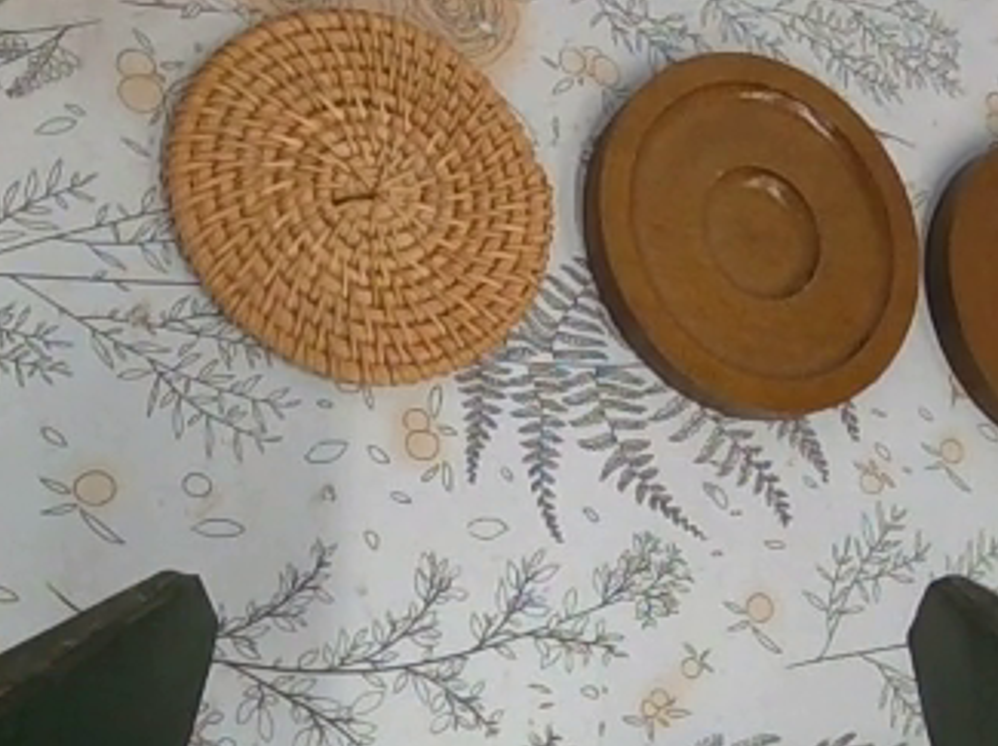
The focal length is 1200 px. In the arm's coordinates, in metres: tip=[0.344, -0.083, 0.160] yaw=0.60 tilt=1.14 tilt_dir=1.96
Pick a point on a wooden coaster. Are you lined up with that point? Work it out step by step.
Wooden coaster: pixel (753, 256)
Where the gripper would land if lowered vertically: (300, 652)
Offset right in the image ≈ 0.123 m
Offset up in the image ≈ 0.117 m
Image right, in the arm's axes = (cos(yaw), sin(yaw)) = (cos(0.60), sin(0.60)) = (0.825, 0.565)
Image up, in the arm's axes = (-sin(yaw), cos(yaw)) = (-0.565, 0.825)
Move = offset right * image right + offset up * image up = 0.123 * (0.825, 0.565) + 0.117 * (-0.565, 0.825) = (0.035, 0.166) m
New position = tip + move = (0.344, -0.083) + (0.035, 0.166) = (0.379, 0.083) m
Distance to move = sqrt(0.035^2 + 0.166^2) = 0.170 m
Lined up (within 0.02 m)? 0.170 >= 0.02, so no
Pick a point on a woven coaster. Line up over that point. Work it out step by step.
Woven coaster: pixel (357, 188)
Where the gripper would land if lowered vertically: (300, 652)
Offset right in the image ≈ 0.006 m
Offset up in the image ≈ 0.115 m
Image right, in the arm's axes = (cos(yaw), sin(yaw)) = (cos(0.60), sin(0.60)) = (0.825, 0.565)
Image up, in the arm's axes = (-sin(yaw), cos(yaw)) = (-0.565, 0.825)
Move = offset right * image right + offset up * image up = 0.006 * (0.825, 0.565) + 0.115 * (-0.565, 0.825) = (-0.060, 0.098) m
New position = tip + move = (0.344, -0.083) + (-0.060, 0.098) = (0.284, 0.015) m
Distance to move = sqrt((-0.060)^2 + 0.098^2) = 0.115 m
Lined up to begin with (within 0.02 m)? 0.115 >= 0.02, so no
